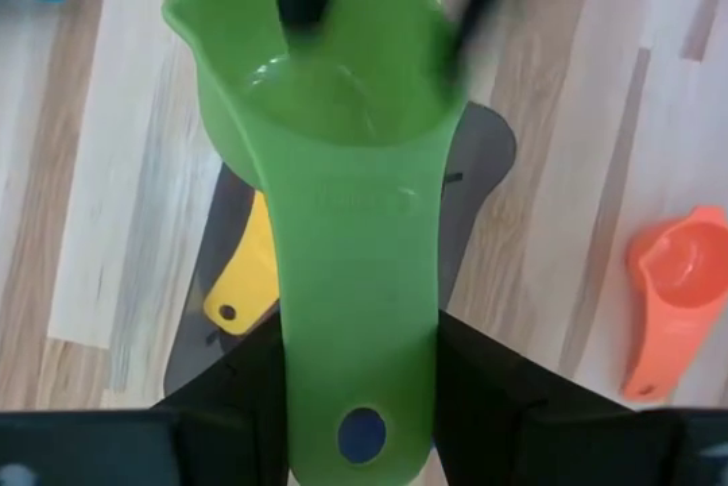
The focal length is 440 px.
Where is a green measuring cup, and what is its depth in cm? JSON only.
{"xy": [330, 108], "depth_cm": 12.3}
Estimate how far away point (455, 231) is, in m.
0.298
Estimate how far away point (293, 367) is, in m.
0.084
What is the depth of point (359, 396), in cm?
8.5
